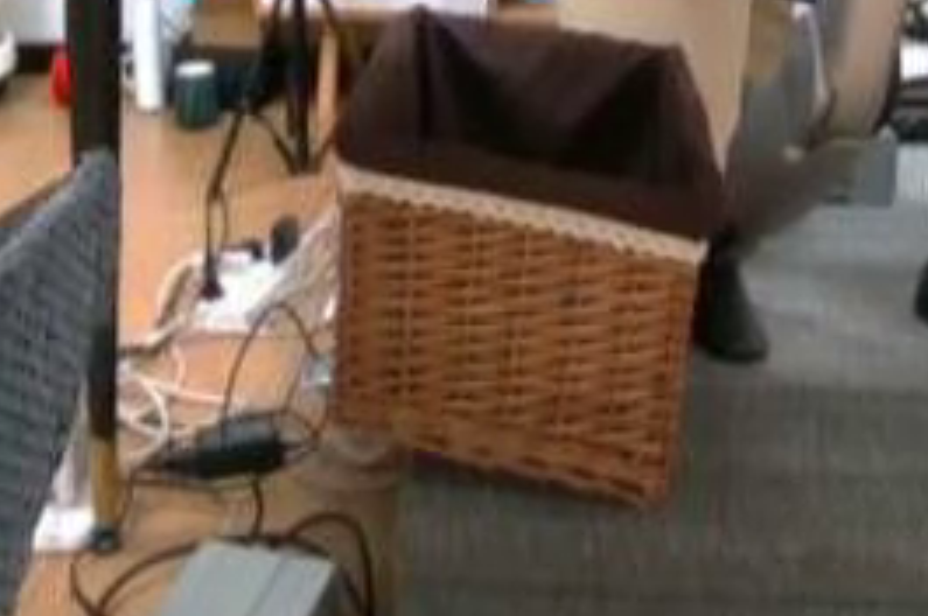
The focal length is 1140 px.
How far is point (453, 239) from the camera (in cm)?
92.1
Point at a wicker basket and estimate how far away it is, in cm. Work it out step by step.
Location: (516, 337)
Edges: (342, 304), (685, 372)
Apparent span = √((685 - 342)² + (372 - 304)²) = 350 px
Actual span ≈ 28.8 cm
Distance from the camera = focal length · actual span / apparent span = 1140 · 28.8 / 350 = 93.8 cm
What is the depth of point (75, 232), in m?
0.111
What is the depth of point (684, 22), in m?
1.304
